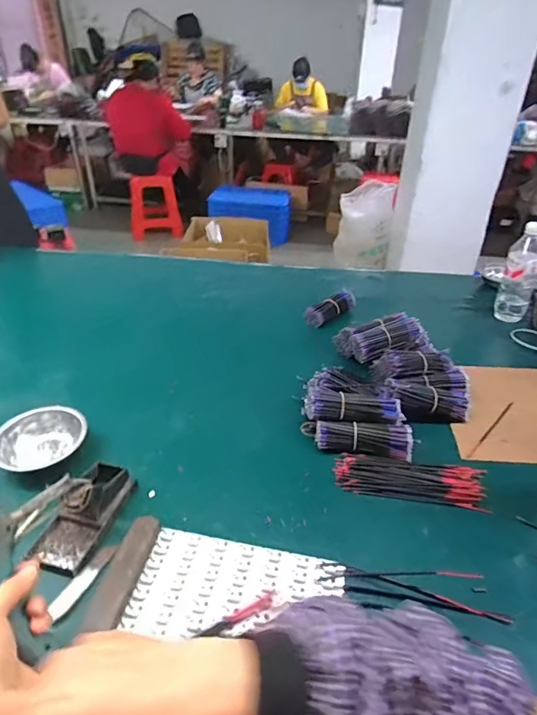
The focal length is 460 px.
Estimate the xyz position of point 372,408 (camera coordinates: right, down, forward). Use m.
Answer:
(0.165, 0.081, 0.728)

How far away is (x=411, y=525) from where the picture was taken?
0.622 m

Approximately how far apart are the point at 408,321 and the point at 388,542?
0.461 metres

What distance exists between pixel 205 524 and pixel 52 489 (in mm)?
202

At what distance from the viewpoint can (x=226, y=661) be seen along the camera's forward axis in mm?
252

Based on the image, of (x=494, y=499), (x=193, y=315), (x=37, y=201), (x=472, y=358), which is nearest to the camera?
(x=494, y=499)

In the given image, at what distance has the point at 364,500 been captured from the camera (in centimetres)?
65.0

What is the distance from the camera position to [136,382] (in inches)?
53.70

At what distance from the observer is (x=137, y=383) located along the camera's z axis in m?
1.364

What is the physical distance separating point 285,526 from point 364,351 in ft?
1.253

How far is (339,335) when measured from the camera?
3.032ft

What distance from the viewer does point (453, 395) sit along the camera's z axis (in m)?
0.777

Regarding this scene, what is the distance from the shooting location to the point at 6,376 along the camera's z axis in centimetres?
136.4

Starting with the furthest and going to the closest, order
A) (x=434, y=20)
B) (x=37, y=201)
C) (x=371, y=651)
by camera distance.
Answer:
(x=37, y=201)
(x=434, y=20)
(x=371, y=651)

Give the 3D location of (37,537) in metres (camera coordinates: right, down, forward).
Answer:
(-0.286, 0.223, 0.581)

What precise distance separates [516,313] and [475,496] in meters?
0.595

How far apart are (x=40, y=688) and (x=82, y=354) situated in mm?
1220

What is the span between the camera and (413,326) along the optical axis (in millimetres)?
916

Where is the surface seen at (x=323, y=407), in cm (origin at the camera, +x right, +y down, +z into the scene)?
(8.8, 8.0, 73.0)

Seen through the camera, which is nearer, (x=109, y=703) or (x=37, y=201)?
(x=109, y=703)

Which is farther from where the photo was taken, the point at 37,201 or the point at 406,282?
the point at 37,201

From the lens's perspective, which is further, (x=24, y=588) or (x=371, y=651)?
(x=24, y=588)

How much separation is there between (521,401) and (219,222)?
1698 mm
